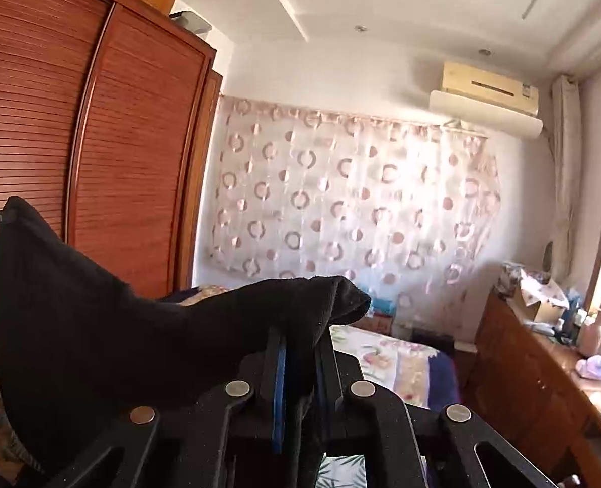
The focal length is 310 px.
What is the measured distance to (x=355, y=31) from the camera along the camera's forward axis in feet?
6.314

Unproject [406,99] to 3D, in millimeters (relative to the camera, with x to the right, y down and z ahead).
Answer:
(764, -1043, 1993)

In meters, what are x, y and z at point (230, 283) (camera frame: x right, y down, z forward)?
(-0.586, 0.328, 2.569)

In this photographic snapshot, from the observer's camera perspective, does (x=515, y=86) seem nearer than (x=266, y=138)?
Yes

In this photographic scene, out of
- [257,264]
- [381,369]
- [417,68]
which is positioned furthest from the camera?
[257,264]

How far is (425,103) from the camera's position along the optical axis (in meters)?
1.954

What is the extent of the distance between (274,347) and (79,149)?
3.790ft

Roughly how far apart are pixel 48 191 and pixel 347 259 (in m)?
1.918

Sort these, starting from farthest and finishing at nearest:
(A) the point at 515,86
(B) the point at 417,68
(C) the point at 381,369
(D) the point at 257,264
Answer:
(D) the point at 257,264
(B) the point at 417,68
(A) the point at 515,86
(C) the point at 381,369

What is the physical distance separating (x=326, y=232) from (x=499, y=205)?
1293mm

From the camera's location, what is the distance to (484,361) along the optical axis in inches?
67.08

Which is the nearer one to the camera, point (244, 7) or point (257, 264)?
point (244, 7)

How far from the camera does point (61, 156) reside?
81.5cm

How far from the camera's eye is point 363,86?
206.9 cm

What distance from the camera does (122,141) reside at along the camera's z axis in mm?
1061

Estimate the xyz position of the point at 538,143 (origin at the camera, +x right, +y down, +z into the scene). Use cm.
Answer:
(174.5, -74.4, 171.1)

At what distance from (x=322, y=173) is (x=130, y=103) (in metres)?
1.466

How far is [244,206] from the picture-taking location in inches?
95.88

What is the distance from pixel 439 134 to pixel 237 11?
1.727 metres

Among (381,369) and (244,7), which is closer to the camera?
(381,369)

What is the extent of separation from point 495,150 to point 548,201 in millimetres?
565

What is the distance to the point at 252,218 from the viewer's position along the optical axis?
2.432 m

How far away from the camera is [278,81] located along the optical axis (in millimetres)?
2246
